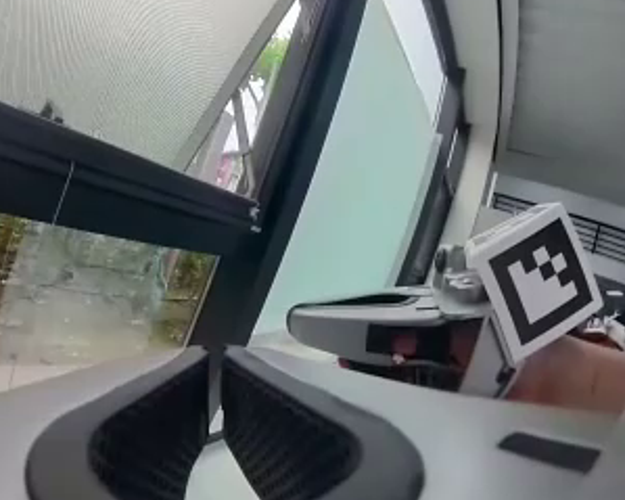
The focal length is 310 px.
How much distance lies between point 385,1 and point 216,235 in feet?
3.95

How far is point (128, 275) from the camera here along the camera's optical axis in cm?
66.0

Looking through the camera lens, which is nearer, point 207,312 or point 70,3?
point 70,3

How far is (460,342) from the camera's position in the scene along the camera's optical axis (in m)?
0.19

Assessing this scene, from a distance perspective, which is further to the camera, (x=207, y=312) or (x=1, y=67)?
(x=207, y=312)

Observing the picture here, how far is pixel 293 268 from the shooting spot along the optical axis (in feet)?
3.42

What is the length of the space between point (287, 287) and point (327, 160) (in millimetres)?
431

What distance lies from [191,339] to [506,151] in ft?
13.93

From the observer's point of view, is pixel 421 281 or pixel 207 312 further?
pixel 421 281

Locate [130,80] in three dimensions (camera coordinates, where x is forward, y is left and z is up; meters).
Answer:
(0.555, 0.390, 0.378)

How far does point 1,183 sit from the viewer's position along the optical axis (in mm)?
239

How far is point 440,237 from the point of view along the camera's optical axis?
300.9 cm

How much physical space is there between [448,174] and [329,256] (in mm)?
1902

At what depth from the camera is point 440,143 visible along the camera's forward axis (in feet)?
7.13

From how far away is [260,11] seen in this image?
67.4cm

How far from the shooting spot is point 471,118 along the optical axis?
2.87m

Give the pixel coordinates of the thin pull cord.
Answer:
(59, 203)

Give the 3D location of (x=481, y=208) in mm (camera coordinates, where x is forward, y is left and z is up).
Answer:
(2908, -1563, 339)
